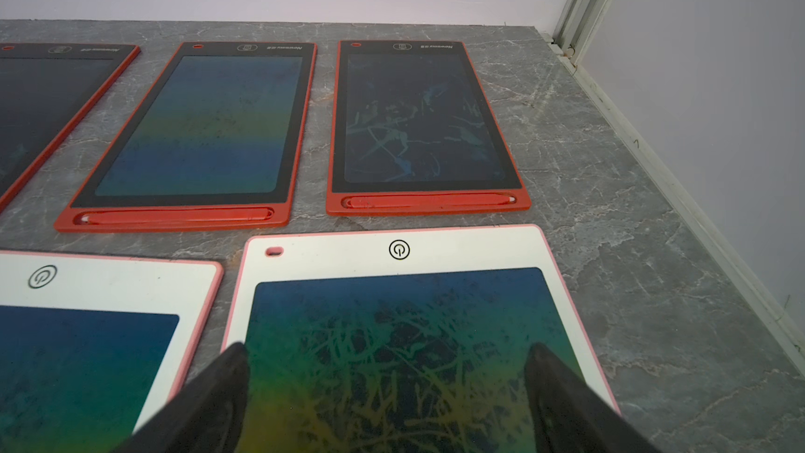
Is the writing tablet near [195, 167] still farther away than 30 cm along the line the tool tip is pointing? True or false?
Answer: false
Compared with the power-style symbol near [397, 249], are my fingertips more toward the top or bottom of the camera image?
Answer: The fingertips are nearer the bottom of the camera image than the power-style symbol near [397, 249].
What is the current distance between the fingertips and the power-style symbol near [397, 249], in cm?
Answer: Distance is 10.2 cm.
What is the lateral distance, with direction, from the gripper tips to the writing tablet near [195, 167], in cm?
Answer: Looks like 14.1 cm left.
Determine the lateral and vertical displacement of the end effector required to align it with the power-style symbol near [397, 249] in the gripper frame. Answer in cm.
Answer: Move the gripper 0.8 cm right and 3.3 cm down.
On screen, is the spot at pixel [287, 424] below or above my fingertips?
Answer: The spot at pixel [287, 424] appears below the fingertips in the picture.
